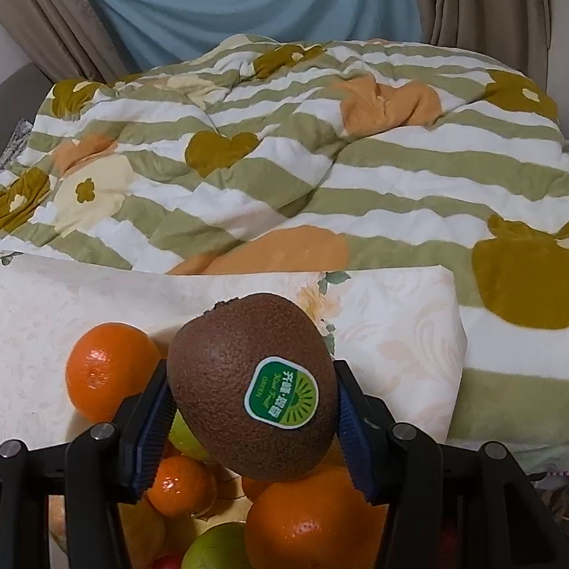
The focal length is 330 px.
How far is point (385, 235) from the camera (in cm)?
37.0
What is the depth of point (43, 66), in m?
1.116
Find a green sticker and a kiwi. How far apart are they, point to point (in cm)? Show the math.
Green sticker: pixel (281, 396), depth ≈ 8.5 cm
Kiwi: pixel (251, 374), depth ≈ 8.6 cm
Difference across the image ≈ 1.0 cm
Depth difference = 8.6 - 8.5 = 0.1 cm
Straight-line distance = sqrt(difference across the image^2 + depth difference^2) = sqrt(1.0^2 + 0.1^2) = 1.0 cm
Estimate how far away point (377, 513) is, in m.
0.082
